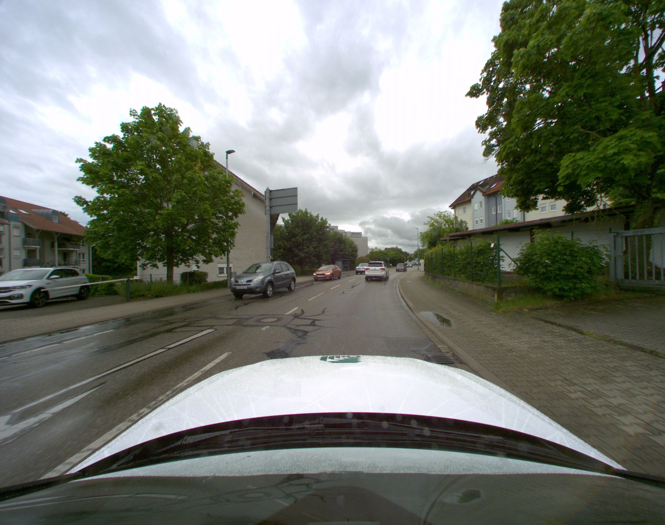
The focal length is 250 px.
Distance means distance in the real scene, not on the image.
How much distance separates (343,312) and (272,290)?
520 centimetres

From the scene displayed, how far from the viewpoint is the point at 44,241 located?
37738 mm

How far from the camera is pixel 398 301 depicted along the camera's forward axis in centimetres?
998

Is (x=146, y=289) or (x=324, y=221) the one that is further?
(x=324, y=221)

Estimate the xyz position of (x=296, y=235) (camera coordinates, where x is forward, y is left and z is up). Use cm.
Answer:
(3276, 531, 335)

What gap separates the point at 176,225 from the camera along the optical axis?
1326cm

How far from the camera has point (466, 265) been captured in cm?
1198

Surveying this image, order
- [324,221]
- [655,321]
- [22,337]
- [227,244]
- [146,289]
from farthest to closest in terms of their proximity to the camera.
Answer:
[324,221], [227,244], [146,289], [22,337], [655,321]

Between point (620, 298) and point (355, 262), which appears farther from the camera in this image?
point (355, 262)

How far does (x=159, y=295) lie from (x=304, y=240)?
21516 millimetres

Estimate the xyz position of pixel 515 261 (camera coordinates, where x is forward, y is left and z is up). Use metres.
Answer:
(7.22, -5.18, -0.01)

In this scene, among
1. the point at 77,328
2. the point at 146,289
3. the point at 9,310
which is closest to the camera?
the point at 77,328

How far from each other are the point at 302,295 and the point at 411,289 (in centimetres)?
621

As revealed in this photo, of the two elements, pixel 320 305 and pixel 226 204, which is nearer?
pixel 320 305

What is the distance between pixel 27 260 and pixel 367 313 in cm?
4922

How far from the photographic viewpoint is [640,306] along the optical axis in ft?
19.6

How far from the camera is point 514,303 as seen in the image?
716 cm

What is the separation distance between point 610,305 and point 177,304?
13.6 meters

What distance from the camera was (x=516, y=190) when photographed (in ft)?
31.3

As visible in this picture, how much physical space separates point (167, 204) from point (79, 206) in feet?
11.1

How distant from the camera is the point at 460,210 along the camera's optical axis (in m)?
51.9

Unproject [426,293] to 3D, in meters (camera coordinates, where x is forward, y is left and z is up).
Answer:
(11.97, -4.31, -1.52)

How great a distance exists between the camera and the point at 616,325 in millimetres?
5001
